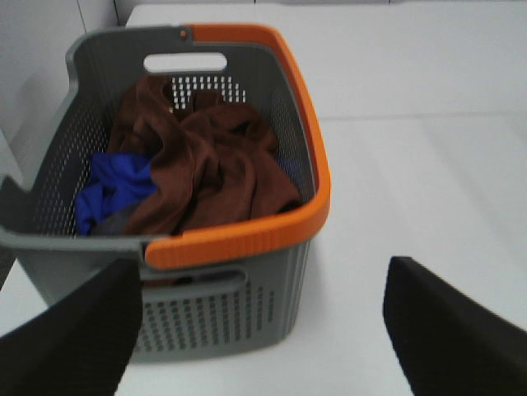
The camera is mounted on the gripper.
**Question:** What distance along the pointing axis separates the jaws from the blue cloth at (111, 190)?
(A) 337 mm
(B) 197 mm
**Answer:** (A)

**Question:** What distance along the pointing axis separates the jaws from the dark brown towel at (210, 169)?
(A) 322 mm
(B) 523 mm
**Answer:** (A)

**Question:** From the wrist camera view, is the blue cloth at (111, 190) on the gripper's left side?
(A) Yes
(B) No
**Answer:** (A)

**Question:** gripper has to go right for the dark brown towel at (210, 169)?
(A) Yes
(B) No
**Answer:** (B)

